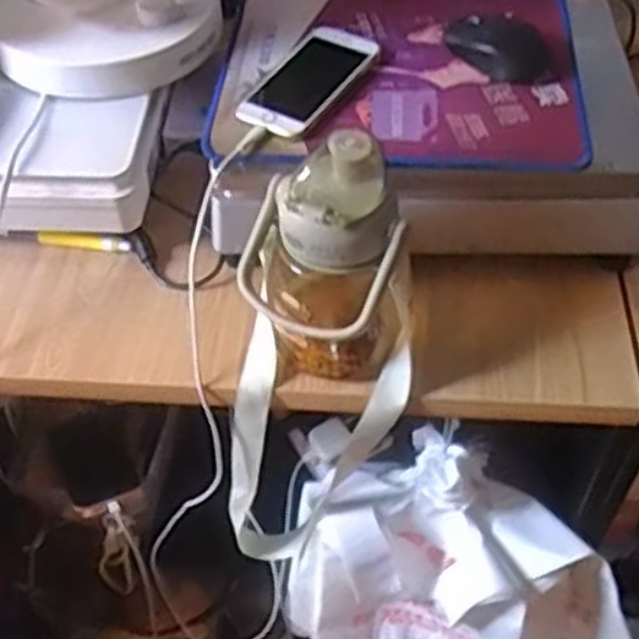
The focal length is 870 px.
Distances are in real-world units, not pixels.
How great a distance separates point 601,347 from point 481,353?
0.09m

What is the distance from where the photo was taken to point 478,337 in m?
0.70

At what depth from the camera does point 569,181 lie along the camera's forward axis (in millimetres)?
675

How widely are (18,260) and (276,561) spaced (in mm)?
402

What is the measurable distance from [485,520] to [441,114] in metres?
0.37

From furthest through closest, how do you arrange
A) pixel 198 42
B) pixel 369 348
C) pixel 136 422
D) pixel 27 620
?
pixel 27 620 → pixel 136 422 → pixel 198 42 → pixel 369 348

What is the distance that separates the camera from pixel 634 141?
0.68 m

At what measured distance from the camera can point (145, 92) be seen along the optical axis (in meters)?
0.75

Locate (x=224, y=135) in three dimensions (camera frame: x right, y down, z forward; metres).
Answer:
(-0.077, -0.150, 0.698)

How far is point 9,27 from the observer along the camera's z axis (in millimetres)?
754

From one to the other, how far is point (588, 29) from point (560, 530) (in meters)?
0.46

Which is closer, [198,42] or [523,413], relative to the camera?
[523,413]

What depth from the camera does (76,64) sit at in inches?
28.19

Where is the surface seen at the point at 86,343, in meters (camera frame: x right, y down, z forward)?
(-0.191, 0.019, 0.705)

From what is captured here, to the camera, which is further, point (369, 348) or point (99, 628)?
point (99, 628)

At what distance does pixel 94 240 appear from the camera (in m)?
0.75

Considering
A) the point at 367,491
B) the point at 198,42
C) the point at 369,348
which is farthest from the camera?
the point at 367,491

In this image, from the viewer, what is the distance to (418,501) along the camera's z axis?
818 millimetres

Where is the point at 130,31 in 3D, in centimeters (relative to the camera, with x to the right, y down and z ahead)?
(-16.5, -25.1, 74.2)

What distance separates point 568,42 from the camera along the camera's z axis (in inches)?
29.94

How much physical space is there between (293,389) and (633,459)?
0.30 meters

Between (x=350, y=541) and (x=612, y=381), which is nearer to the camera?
(x=612, y=381)

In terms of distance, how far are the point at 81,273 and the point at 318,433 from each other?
1.182 ft
